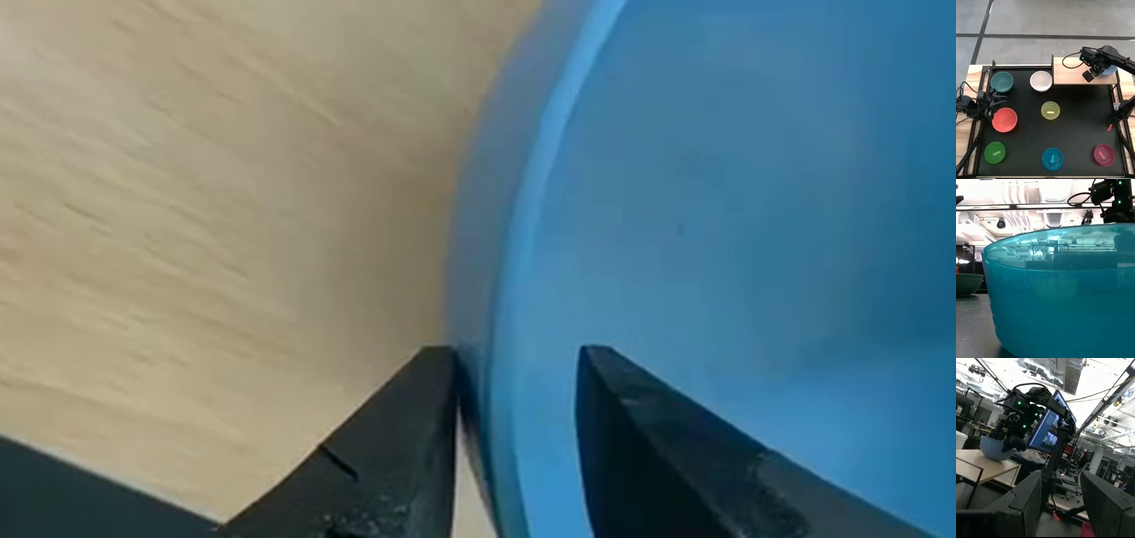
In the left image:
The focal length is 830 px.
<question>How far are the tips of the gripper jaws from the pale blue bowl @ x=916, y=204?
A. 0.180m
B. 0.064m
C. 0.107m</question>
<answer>C. 0.107m</answer>
